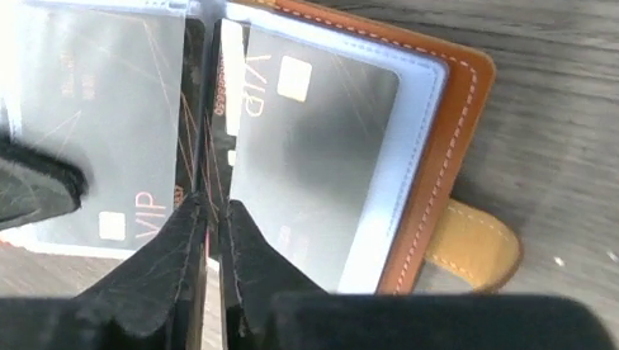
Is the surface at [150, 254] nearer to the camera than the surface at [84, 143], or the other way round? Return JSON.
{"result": "surface at [150, 254]"}
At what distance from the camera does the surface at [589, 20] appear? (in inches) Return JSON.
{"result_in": 5.1}
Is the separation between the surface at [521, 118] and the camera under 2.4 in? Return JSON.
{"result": false}
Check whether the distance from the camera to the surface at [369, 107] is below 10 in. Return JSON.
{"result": true}
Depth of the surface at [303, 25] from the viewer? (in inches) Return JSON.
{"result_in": 5.5}
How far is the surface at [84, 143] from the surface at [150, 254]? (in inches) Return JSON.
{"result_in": 3.1}
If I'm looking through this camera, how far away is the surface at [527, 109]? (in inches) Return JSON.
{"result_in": 5.6}
